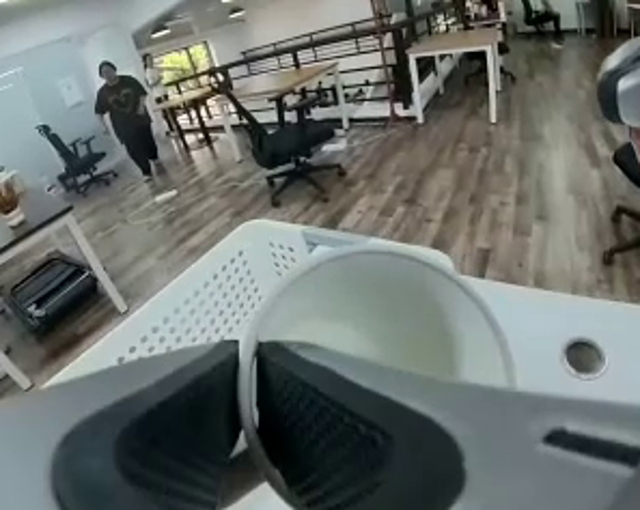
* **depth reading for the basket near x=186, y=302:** 0.34 m
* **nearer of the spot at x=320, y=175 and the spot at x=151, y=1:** The spot at x=320, y=175
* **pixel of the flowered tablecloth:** No flowered tablecloth in this image
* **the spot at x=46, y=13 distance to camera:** 2.86 m
